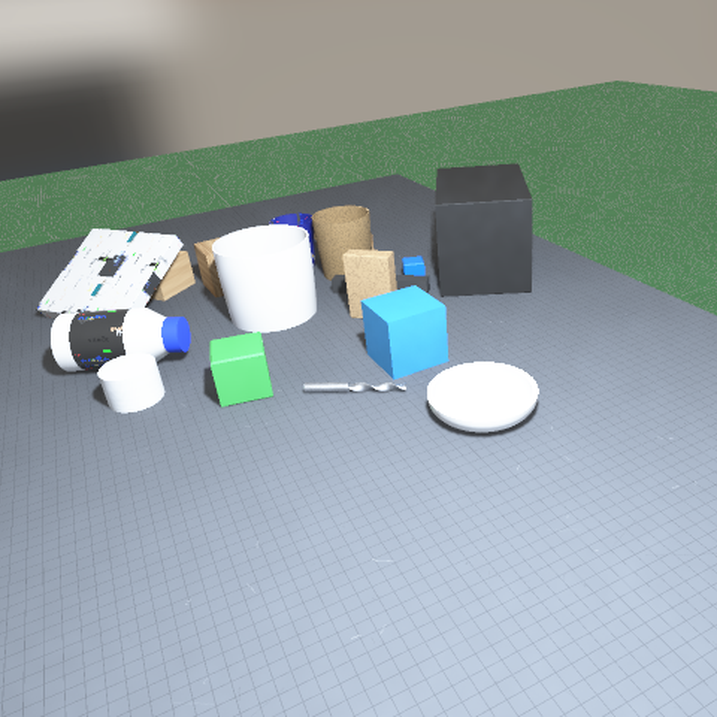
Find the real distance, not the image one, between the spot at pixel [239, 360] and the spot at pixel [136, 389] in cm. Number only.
8.5
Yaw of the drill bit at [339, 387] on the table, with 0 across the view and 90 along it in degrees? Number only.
10
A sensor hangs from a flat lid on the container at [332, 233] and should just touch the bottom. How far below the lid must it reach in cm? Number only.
6.0
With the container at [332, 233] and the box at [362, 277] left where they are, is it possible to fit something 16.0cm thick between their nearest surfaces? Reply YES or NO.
NO.
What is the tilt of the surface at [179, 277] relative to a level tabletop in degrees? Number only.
90
